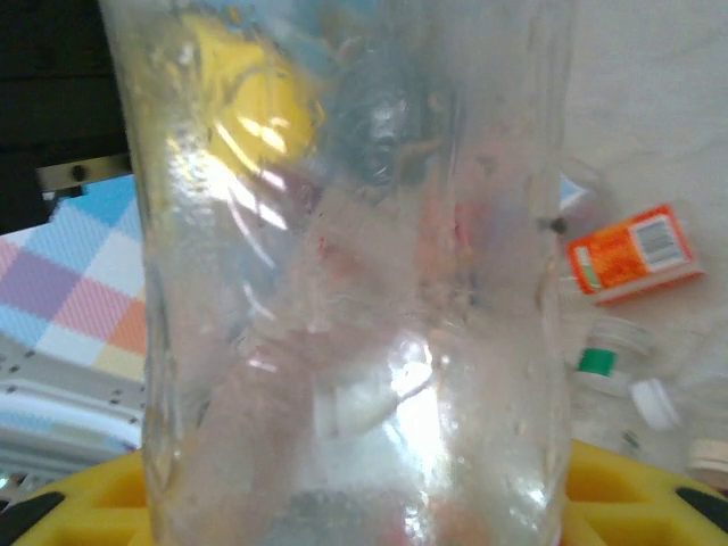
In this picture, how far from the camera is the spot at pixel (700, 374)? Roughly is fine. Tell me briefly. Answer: Seen from the camera, the spot at pixel (700, 374) lies at a depth of 31 centimetres.
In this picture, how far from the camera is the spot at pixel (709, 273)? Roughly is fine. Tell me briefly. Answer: Seen from the camera, the spot at pixel (709, 273) lies at a depth of 33 centimetres.
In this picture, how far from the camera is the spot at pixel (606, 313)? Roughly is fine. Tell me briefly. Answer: Seen from the camera, the spot at pixel (606, 313) lies at a depth of 37 centimetres.
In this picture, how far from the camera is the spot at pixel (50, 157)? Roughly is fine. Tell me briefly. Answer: Seen from the camera, the spot at pixel (50, 157) lies at a depth of 15 centimetres.
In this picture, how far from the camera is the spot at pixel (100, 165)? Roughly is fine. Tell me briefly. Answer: Seen from the camera, the spot at pixel (100, 165) lies at a depth of 16 centimetres.
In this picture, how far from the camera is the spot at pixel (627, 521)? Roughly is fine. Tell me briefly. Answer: Seen from the camera, the spot at pixel (627, 521) lies at a depth of 6 centimetres.
